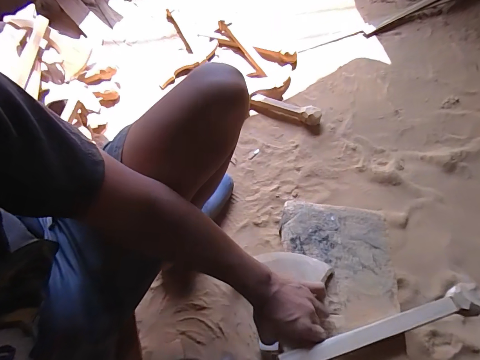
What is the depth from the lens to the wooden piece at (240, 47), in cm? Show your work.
Opposite edges: (218, 21), (262, 77)
True size across the line of sight ≈ 25.7 cm
Size in the image = √((262 - 218)² + (77 - 21)²) = 71 px
Focal length ≈ 300 px
Depth = focal length · true size / size in the image = 300 · 25.7 / 71 = 108.6 cm
